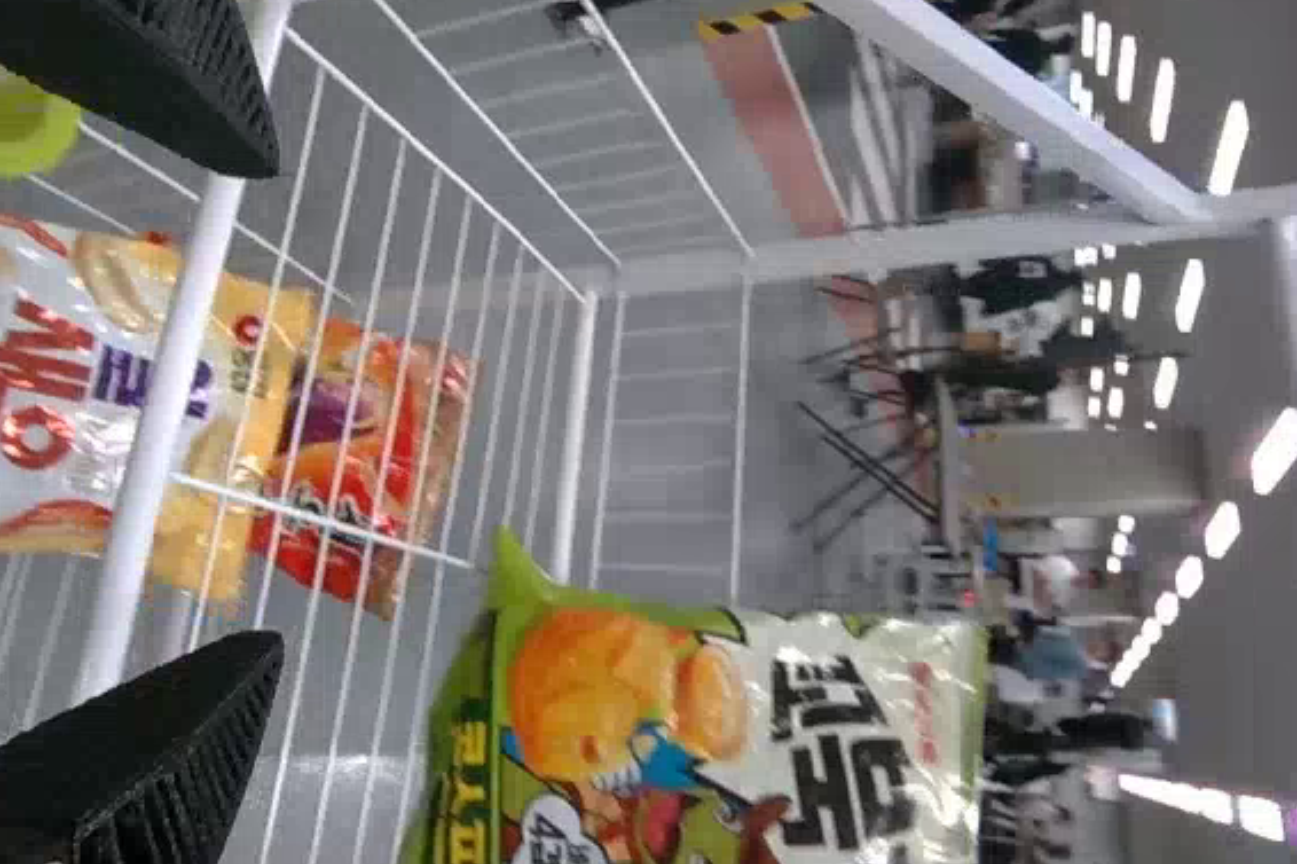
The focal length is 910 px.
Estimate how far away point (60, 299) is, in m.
0.433
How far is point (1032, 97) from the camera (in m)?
0.342
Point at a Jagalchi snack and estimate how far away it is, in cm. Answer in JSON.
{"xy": [663, 778], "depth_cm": 35.1}
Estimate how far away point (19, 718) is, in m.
0.488
